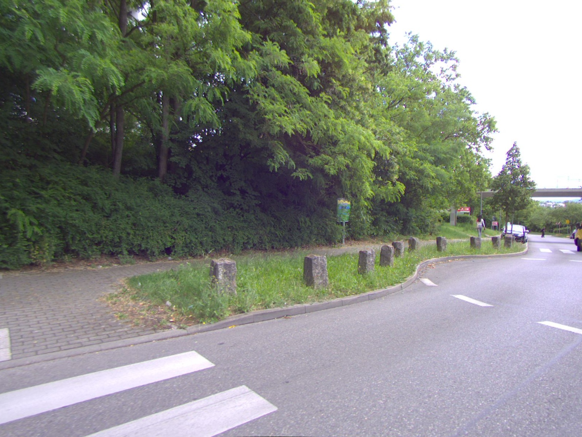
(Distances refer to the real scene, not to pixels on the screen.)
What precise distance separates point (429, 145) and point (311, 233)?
9.84 metres

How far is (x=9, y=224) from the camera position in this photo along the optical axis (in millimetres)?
6711

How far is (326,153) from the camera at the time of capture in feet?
31.9

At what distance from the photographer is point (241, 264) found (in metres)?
7.62

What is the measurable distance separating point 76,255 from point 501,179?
27.1 m

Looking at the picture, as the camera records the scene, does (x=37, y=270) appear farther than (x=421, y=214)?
No

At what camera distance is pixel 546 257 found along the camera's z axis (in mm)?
15109

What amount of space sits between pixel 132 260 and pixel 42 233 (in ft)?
6.14

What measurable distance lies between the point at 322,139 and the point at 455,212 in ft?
154

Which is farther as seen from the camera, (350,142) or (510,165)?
(510,165)

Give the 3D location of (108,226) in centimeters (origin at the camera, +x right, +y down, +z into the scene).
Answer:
(-418, 17, 806)

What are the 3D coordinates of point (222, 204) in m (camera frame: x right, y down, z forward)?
(-2.14, -0.42, 11.13)

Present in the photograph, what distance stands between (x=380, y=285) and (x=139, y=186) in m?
7.21

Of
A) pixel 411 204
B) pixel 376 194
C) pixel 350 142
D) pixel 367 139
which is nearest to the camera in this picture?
pixel 367 139

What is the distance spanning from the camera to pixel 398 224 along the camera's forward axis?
22.0m

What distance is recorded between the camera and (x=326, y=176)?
12598 mm

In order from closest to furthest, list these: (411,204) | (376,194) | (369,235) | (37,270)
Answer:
1. (37,270)
2. (376,194)
3. (369,235)
4. (411,204)

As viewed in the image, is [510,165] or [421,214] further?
[510,165]

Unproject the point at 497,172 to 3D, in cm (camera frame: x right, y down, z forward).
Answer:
(1497, -316, 2659)

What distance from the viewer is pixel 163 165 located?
11.3m

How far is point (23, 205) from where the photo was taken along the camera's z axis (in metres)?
6.78

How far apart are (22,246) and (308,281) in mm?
5539

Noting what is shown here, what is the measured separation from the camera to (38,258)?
272 inches
